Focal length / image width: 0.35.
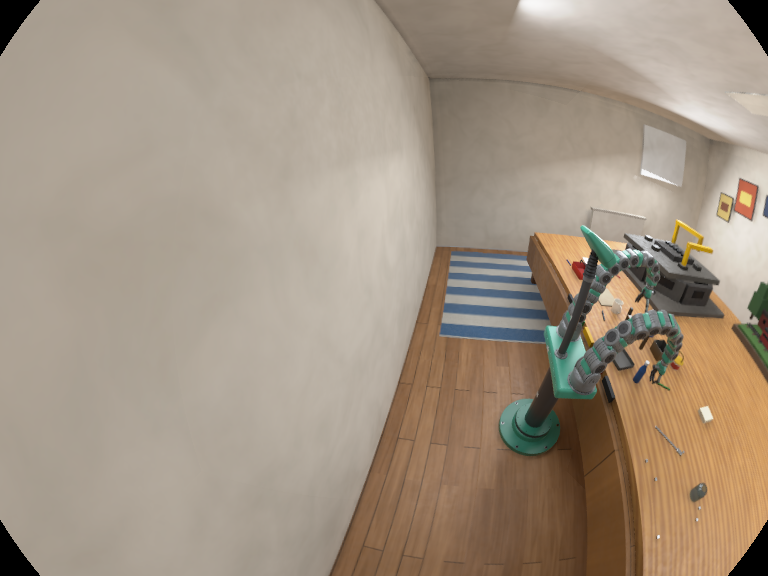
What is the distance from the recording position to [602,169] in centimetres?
330.3

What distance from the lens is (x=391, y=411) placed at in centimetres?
212.4

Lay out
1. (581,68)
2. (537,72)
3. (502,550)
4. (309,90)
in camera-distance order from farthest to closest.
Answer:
1. (537,72)
2. (581,68)
3. (502,550)
4. (309,90)

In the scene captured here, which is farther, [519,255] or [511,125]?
[519,255]

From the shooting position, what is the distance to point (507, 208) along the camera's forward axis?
4272 mm

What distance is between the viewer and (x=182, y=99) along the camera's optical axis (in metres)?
0.315

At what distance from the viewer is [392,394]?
2.215m

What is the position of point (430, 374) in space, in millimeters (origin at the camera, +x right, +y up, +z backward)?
(439, -816, -2438)

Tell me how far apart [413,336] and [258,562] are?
2.574 meters

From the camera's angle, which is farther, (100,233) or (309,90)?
(309,90)

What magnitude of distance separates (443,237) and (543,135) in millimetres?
2642

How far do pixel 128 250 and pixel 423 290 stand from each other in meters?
3.438

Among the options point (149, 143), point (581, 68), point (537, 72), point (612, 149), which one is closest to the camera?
point (149, 143)

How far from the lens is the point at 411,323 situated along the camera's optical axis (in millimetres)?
2849

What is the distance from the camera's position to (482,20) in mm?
1259

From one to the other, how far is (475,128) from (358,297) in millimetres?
3938

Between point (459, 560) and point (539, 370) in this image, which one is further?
point (539, 370)

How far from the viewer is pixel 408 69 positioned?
6.654 feet

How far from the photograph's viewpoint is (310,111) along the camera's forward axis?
28.80 inches

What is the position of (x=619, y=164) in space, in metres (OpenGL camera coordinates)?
(4.152, 2.177, -3.118)

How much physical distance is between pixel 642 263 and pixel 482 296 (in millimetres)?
2396

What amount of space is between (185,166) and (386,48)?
5.892 feet

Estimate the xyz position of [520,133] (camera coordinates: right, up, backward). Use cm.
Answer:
(223.2, 252.7, -352.8)
